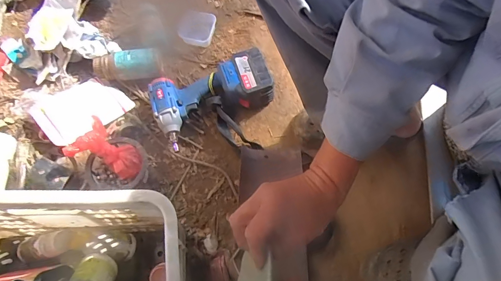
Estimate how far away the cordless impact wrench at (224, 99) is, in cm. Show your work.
Edge pixels: (156, 121), (274, 83)
Physical size across the line of sight ≈ 27.3 cm
Size in pixels = √((274 - 156)² + (121 - 83)²) = 124 px
Focal length ≈ 330 px
Depth = focal length · physical size / size in pixels = 330 · 27.3 / 124 = 72.7 cm
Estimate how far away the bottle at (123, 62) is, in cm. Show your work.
Edge pixels: (92, 68), (161, 62)
Physical size across the line of sight ≈ 16.2 cm
Size in pixels = √((161 - 92)² + (68 - 62)²) = 69 px
Depth = focal length · physical size / size in pixels = 330 · 16.2 / 69 = 77.5 cm
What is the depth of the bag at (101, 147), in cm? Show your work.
Edge pixels: (80, 136), (132, 178)
Physical size across the line of sight ≈ 13.1 cm
Size in pixels = √((132 - 80)² + (178 - 136)²) = 67 px
Depth = focal length · physical size / size in pixels = 330 · 13.1 / 67 = 64.5 cm
